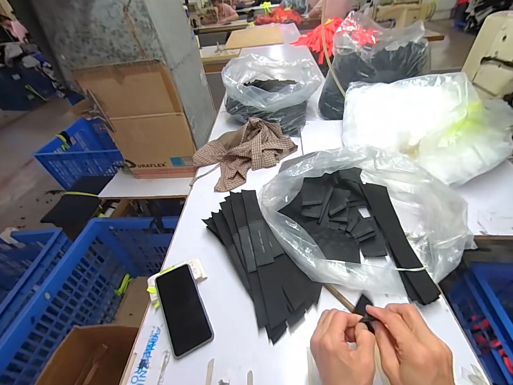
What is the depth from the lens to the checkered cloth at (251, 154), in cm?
86.2
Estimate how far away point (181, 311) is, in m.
0.483
